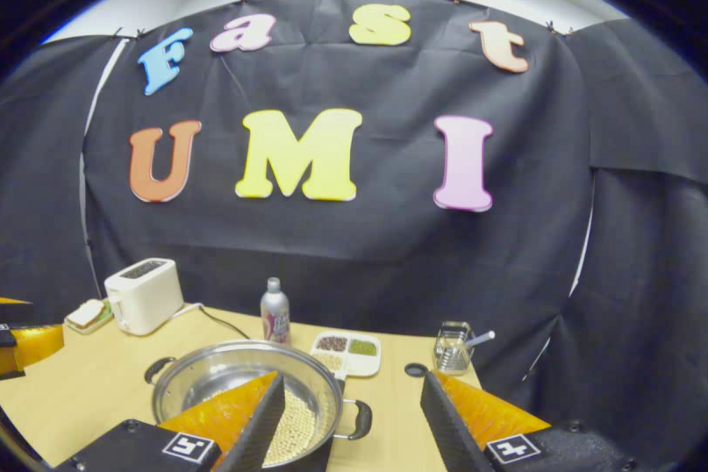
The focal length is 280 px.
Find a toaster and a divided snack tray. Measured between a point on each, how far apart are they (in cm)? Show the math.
Toaster: at (144, 289), depth ≈ 58.1 cm
Divided snack tray: at (346, 350), depth ≈ 64.4 cm
Offset across the image ≈ 54.2 cm
Depth offset = 64.4 - 58.1 = 6.3 cm
Distance = sqrt(offset across the image^2 + depth offset^2) = sqrt(54.2^2 + 6.3^2) = 54.6 cm
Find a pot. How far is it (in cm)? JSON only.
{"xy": [222, 366], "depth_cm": 42.7}
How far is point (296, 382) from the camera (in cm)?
42.1
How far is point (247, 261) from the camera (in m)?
0.84
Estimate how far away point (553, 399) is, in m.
0.63
